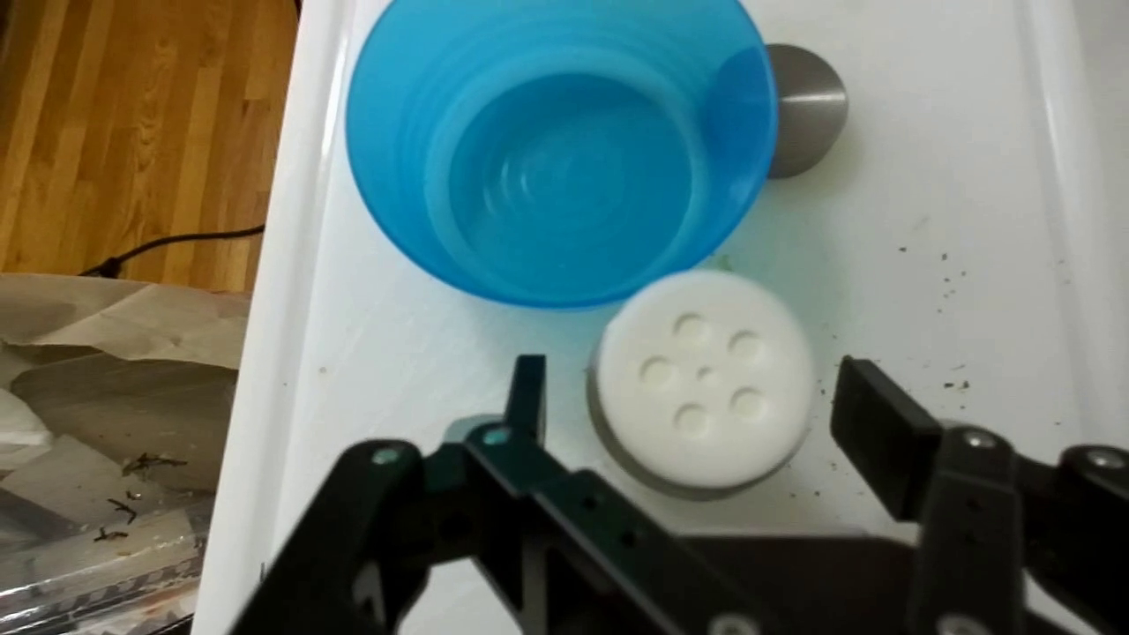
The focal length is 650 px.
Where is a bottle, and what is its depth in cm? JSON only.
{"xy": [706, 379], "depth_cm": 11.4}
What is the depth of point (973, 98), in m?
0.23
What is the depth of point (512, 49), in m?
0.22
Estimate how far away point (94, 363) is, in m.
0.39
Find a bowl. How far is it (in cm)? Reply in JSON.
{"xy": [398, 168], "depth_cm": 19.9}
